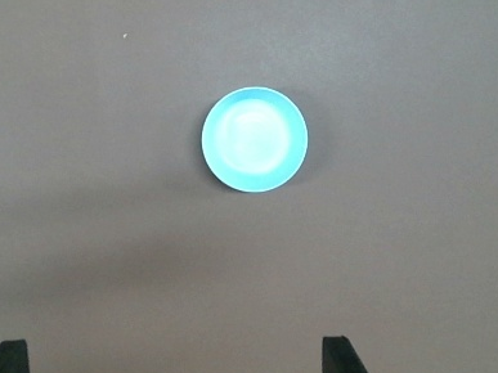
Q: By how much, and which way, is the blue bowl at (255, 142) off to the side of the gripper?
A: From here, 2.7 in to the right.
Q: What vertical jog, in the gripper's own frame, puts the fingertips in line with the blue bowl?
A: Looks like 1.5 in up.
Q: Suppose you drive the end effector forward by 40 in. Would you still come up short of the blue bowl? True or false?
A: False.
